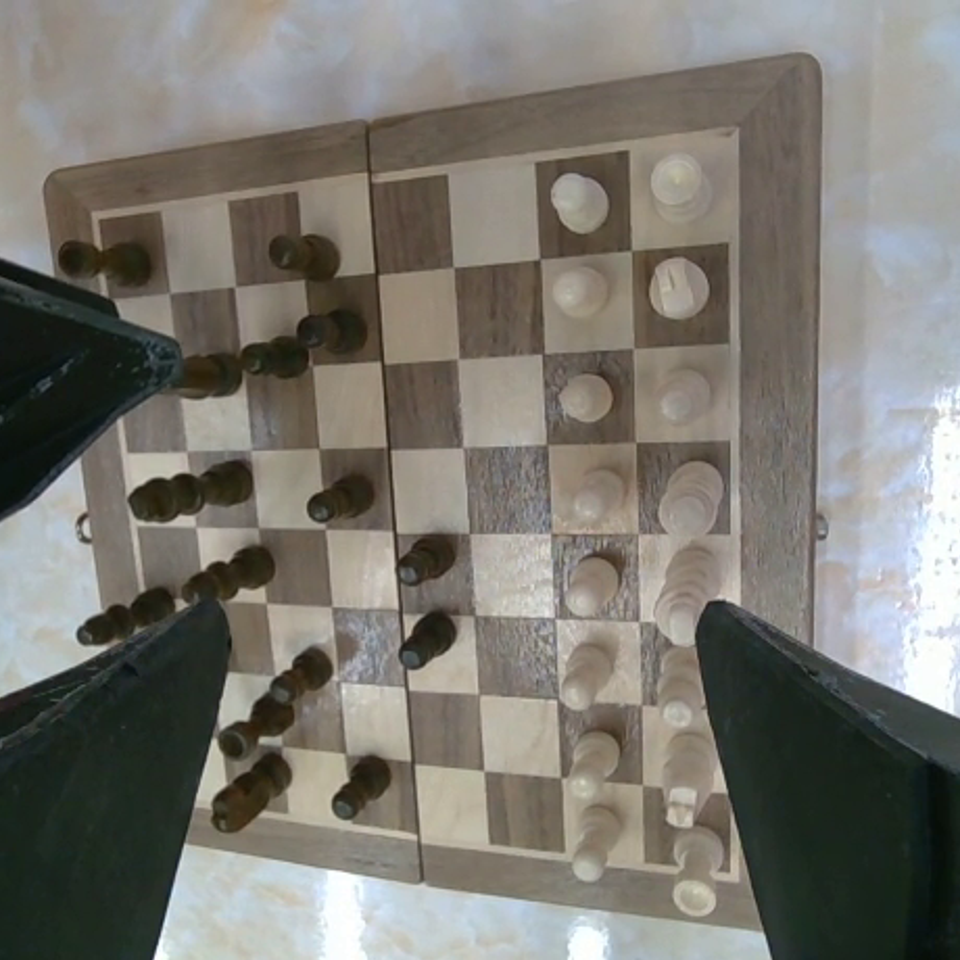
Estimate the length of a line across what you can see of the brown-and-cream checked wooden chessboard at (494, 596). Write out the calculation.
True size ≈ 28.7 cm
Edges: (429, 113), (536, 899)
Size in the image = sqrt((536 - 429)^2 + (899 - 113)^2) = 793 px
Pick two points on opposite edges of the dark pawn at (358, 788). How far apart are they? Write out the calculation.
True size ≈ 2.8 cm
Edges: (335, 812), (386, 762)
Size in the image = sqrt((386 - 335)^2 + (812 - 762)^2) = 71 px
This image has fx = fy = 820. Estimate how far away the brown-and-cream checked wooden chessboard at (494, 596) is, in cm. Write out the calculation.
Depth = focal length * true size / size in the image = 820 * 28.7 / 793 = 29.7 cm
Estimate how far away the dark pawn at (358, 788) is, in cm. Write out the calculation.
Depth = focal length * true size / size in the image = 820 * 2.8 / 71 = 32.3 cm
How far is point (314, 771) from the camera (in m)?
0.33
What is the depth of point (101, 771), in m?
0.10
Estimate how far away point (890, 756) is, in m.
0.08
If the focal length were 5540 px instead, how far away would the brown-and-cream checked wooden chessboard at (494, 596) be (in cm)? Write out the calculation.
Depth = focal length * true size / size in the image = 5540 * 28.7 / 793 = 200.5 cm
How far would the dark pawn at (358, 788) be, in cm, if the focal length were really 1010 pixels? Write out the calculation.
Depth = focal length * true size / size in the image = 1010 * 2.8 / 71 = 39.8 cm
